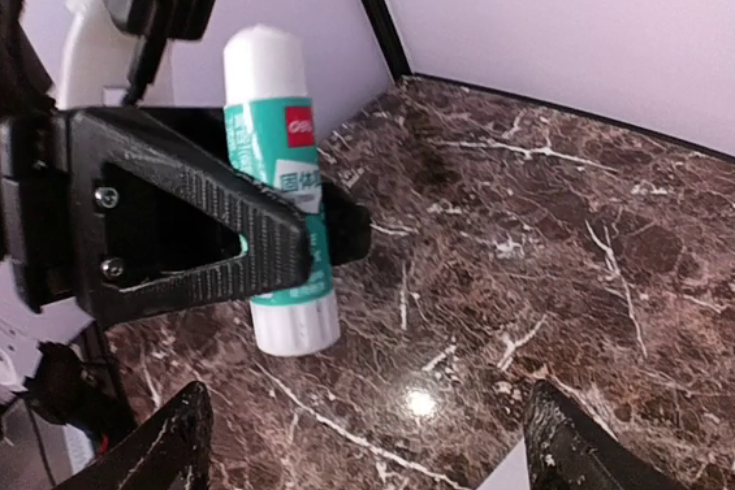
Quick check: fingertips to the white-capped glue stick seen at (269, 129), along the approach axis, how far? 3.7 centimetres.
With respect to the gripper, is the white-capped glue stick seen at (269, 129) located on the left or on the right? Left.
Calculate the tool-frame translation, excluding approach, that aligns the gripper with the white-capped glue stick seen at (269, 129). 2.4 centimetres to the left, 5.4 centimetres up.
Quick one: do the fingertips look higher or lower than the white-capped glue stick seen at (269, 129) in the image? Lower.
